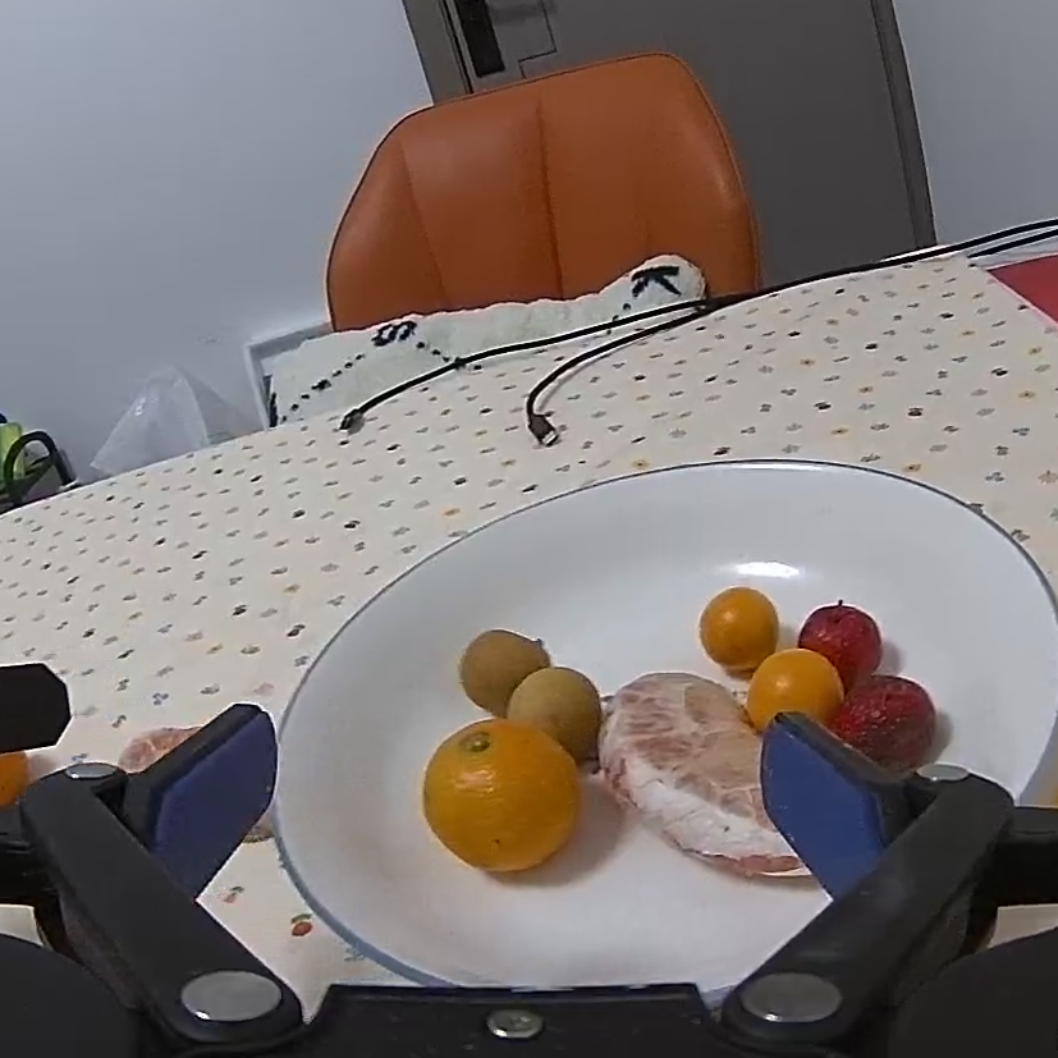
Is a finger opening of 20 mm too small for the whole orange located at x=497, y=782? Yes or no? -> Yes.
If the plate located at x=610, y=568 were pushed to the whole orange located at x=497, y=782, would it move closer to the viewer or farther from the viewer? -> Closer.
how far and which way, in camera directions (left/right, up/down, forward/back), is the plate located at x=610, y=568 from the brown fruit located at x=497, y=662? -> 37 mm right, 24 mm up, 39 mm forward.
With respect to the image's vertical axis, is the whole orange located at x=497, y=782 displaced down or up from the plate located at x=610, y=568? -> Down.
